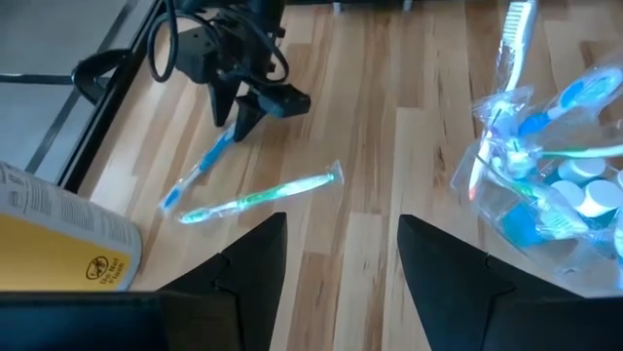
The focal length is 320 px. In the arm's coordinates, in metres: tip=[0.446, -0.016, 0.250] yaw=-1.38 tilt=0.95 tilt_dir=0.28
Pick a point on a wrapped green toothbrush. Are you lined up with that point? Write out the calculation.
Wrapped green toothbrush: at (263, 196)
Where the gripper would land if lowered vertically: (355, 332)
Error right in the image: about -0.097 m
Error up in the image: about 0.144 m
Image right, in the arm's axes = (cos(yaw), sin(yaw)) = (cos(-1.38), sin(-1.38)) = (0.190, -0.982)
Image up, in the arm's axes = (-sin(yaw), cos(yaw)) = (0.982, 0.190)
Move = error right * image right + error up * image up = -0.097 * (0.190, -0.982) + 0.144 * (0.982, 0.190) = (0.123, 0.123) m
New position = tip + move = (0.446, -0.016) + (0.123, 0.123) = (0.569, 0.107) m
Distance to move = sqrt(0.123^2 + 0.123^2) = 0.174 m
Lined up (within 0.02 m)? 0.174 >= 0.02, so no
